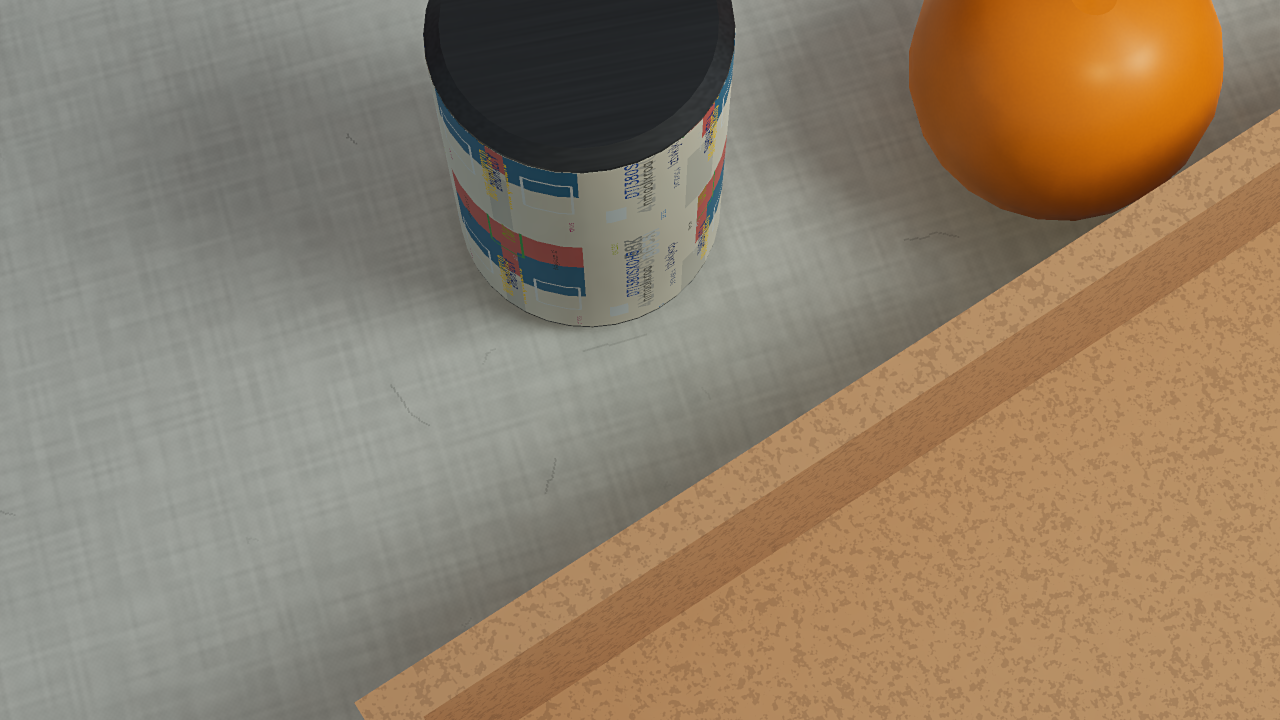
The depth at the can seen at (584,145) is 18 in.
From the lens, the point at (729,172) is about 23 in away.
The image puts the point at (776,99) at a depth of 23 in.
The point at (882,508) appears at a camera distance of 21 in.
